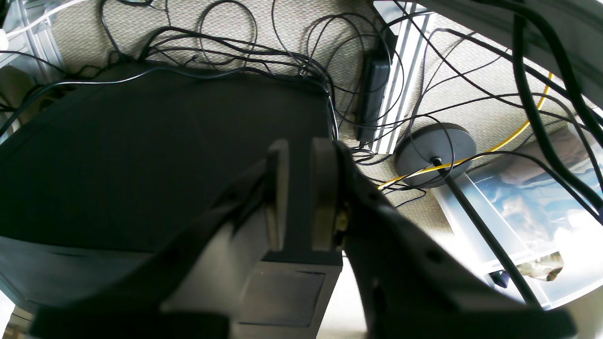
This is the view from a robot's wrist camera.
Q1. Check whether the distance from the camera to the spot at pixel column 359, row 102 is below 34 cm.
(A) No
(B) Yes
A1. A

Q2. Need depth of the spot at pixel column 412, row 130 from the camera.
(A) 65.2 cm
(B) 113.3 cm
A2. A

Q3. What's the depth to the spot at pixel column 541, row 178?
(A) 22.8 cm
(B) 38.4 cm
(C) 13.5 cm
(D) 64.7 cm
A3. D

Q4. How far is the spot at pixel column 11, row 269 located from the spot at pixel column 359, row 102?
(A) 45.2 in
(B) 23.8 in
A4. B

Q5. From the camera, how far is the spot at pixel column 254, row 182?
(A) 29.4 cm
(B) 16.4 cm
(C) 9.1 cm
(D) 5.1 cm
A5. C

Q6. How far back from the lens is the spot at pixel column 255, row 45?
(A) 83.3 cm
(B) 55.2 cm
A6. B

